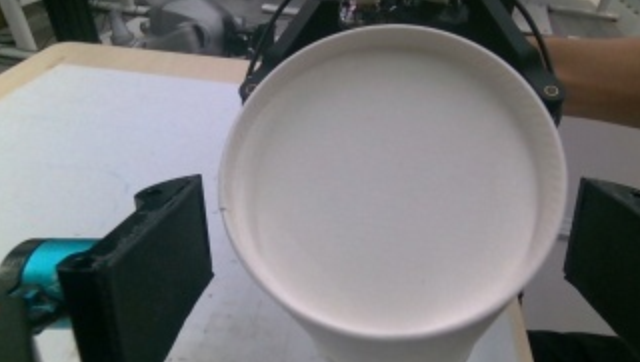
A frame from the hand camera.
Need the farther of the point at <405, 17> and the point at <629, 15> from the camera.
point at <629, 15>
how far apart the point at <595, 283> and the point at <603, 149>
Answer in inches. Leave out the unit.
71.9
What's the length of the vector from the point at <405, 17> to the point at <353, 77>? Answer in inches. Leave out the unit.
2.8
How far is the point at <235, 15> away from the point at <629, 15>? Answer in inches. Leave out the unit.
120.2
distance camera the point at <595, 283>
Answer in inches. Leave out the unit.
3.4
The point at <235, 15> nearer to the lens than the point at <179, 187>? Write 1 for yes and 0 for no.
0
